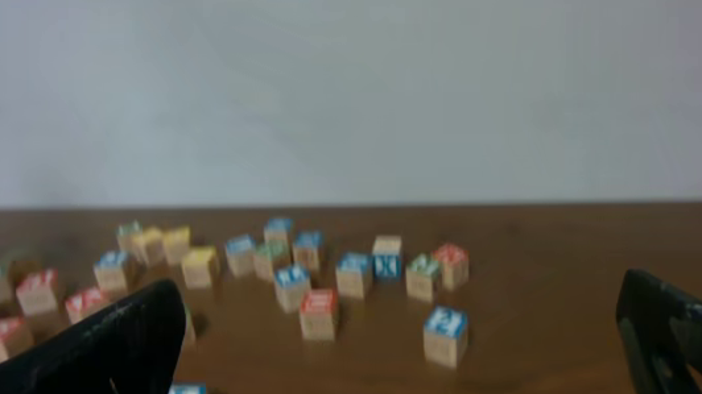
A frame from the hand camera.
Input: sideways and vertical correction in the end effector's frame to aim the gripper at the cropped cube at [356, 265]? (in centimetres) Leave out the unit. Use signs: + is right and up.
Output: -3.8, -21.8
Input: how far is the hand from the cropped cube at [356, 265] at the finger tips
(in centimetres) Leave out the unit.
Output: 36.6
